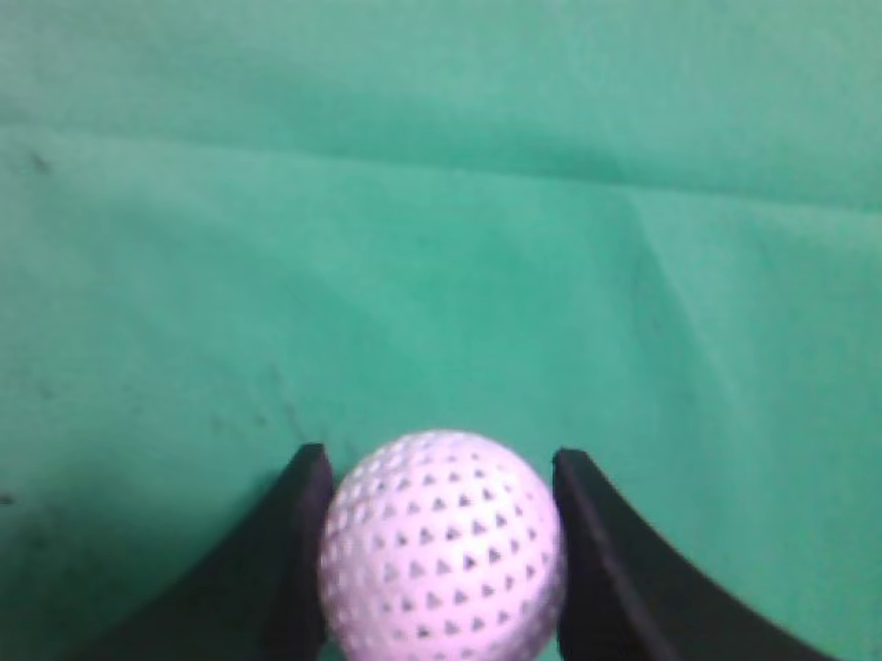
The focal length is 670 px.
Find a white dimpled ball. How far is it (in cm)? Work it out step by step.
Position in the image: (443, 558)
Edge pixels: (321, 546), (564, 546)
Span in pixels = 564 - 321 = 243 px
Real span: about 3.5 cm
Distance = focal length * real span / span in pixels = 670 * 3.5 / 243 = 9.7 cm
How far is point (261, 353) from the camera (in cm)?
15.8
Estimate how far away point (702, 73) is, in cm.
15.3
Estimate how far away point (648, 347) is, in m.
0.163
